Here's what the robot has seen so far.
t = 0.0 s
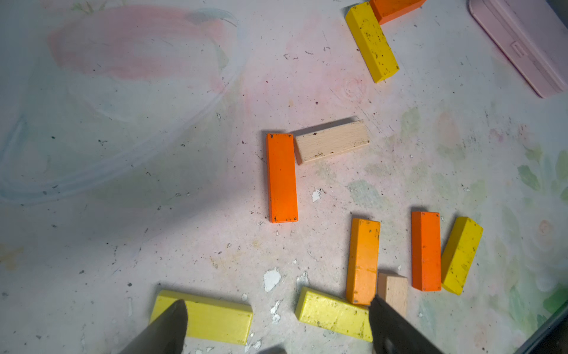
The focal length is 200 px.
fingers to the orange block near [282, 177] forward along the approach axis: 12.7 cm.
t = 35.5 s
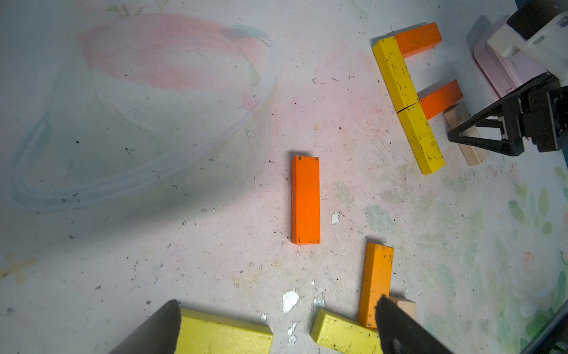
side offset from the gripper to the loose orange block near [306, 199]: Right 2.9 cm.
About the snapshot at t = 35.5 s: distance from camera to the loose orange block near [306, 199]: 21.1 cm.
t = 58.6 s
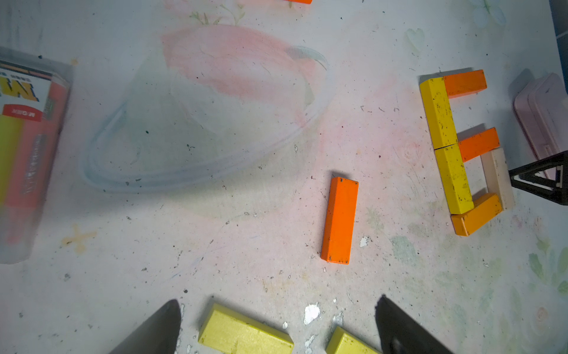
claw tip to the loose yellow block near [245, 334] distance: 12.6 cm.
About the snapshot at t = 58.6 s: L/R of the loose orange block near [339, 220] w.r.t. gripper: Right.
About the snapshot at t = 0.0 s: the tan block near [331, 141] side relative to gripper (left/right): Right.
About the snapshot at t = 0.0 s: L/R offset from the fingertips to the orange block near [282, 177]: Right 0.4 cm.
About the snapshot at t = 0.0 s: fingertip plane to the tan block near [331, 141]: 15.8 cm.
